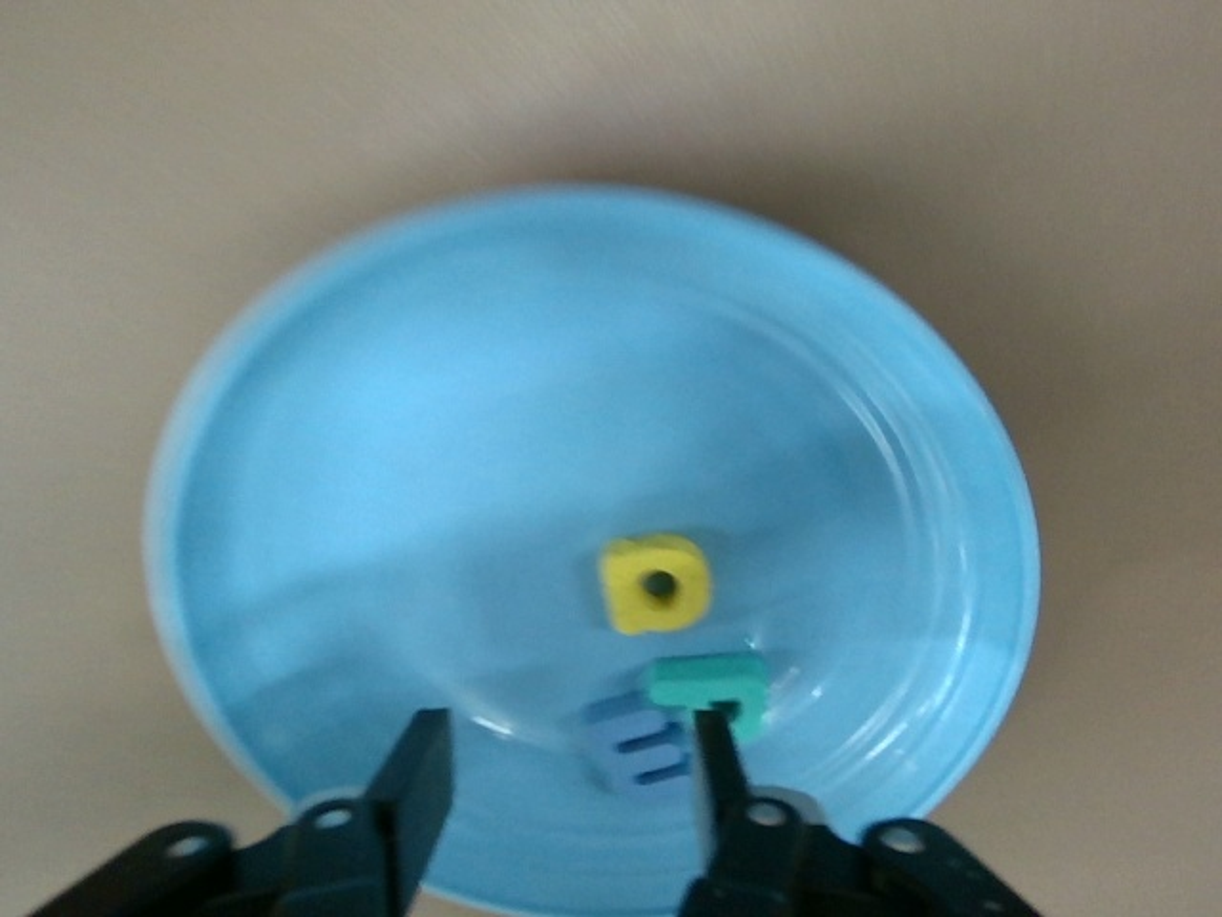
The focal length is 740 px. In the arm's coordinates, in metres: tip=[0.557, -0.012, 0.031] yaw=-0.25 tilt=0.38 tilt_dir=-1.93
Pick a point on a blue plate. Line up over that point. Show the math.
Blue plate: pixel (380, 440)
Where the gripper would land: (582, 652)
Offset right in the picture: about -0.044 m
Offset up in the picture: about 0.060 m
Picture right, in the arm's axes = (cos(yaw), sin(yaw)) = (cos(-0.25), sin(-0.25)) = (0.969, -0.247)
Picture up, in the arm's axes = (-sin(yaw), cos(yaw)) = (0.247, 0.969)
Move = offset right * picture right + offset up * picture up = -0.044 * (0.969, -0.247) + 0.060 * (0.247, 0.969) = (-0.028, 0.069) m
Goal = tip + move = (0.557, -0.012) + (-0.028, 0.069) = (0.529, 0.057) m
Distance to move = sqrt((-0.028)^2 + 0.069^2) = 0.074 m
Lined up to begin with (within 0.02 m)? 0.074 >= 0.02, so no
